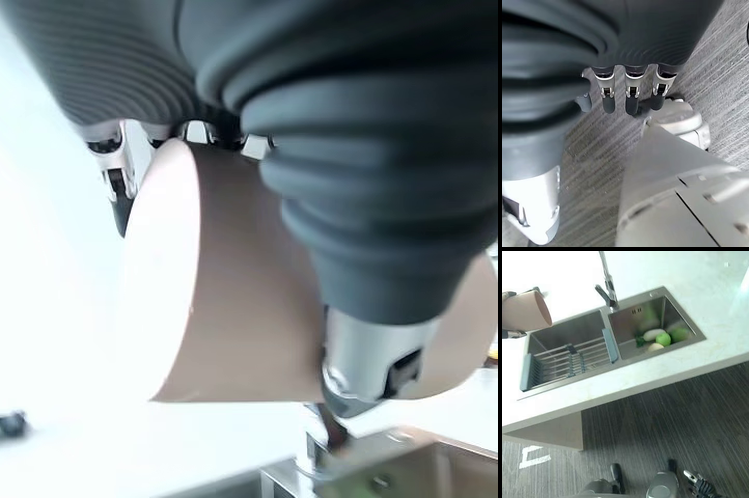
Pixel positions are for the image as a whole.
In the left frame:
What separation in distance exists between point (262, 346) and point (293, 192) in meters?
0.046

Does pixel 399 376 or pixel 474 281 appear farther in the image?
pixel 474 281

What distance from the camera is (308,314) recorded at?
0.308ft

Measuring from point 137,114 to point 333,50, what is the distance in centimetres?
6.1

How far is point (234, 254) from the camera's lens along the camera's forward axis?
86mm

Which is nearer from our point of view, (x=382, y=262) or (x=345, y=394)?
(x=382, y=262)

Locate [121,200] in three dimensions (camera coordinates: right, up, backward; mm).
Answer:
(-59, 22, -149)

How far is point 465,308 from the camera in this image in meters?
0.114

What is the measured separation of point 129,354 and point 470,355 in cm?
11.8

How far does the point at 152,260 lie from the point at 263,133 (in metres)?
0.061

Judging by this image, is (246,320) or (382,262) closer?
(382,262)

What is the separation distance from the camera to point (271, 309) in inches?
3.52

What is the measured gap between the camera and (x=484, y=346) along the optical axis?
11.9 cm

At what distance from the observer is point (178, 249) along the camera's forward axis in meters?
0.091

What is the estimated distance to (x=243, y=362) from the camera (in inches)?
3.55

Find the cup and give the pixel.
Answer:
(247, 301)

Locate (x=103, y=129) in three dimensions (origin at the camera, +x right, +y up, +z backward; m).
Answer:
(-0.048, 0.039, -0.108)

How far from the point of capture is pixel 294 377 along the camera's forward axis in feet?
0.322
